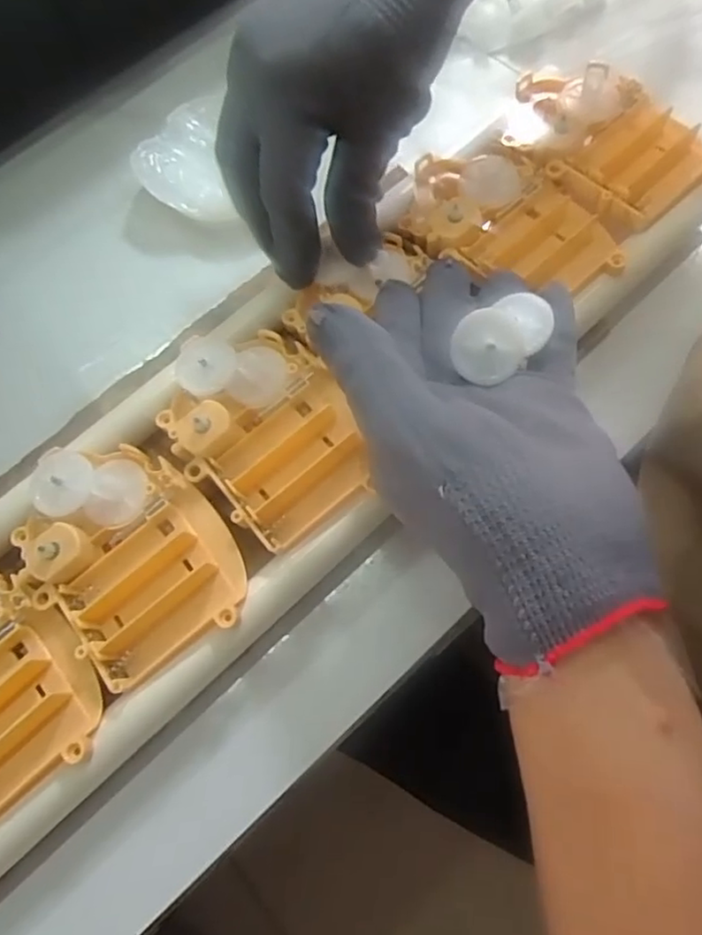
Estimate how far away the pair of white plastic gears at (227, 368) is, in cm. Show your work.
Endpoints: (175, 360), (292, 381)
Physical size ≈ 5.2 cm
Apparent size = √((292 − 175)² + (381 − 360)²) = 119 px
Focal length ≈ 620 px
Depth = focal length × physical size / apparent size = 620 × 5.2 / 119 = 27.1 cm
